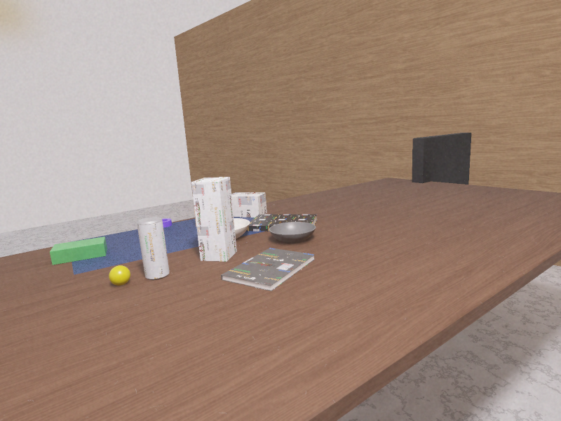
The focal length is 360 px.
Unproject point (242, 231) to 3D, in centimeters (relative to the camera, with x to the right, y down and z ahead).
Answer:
(-10.8, 6.2, 104.3)

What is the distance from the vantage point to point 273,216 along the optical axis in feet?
4.058

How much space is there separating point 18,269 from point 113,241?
25.8 cm

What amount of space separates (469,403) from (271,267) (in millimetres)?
1095

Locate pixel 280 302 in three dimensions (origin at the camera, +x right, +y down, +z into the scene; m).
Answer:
(0.001, 0.170, 0.666)

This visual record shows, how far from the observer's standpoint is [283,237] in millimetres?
967

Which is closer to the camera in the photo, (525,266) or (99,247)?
(525,266)

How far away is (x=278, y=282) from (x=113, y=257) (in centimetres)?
50.9

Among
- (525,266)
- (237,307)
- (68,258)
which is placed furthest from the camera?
(68,258)

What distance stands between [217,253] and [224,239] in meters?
0.042

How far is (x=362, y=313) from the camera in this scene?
60.9 centimetres

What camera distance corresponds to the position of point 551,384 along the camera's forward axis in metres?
1.428

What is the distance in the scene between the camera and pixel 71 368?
1.680ft

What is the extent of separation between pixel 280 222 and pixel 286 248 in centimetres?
20.3

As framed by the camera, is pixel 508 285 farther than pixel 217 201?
No

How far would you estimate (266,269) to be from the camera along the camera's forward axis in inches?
31.20

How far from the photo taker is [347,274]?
77.5 cm

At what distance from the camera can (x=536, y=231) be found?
974 mm

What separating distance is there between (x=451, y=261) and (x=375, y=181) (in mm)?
1177

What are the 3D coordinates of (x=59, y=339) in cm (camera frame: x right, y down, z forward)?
(-35.8, 21.0, 58.8)

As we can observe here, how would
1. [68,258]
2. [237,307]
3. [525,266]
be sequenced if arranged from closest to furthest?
[237,307] < [525,266] < [68,258]

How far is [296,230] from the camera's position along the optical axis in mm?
1069
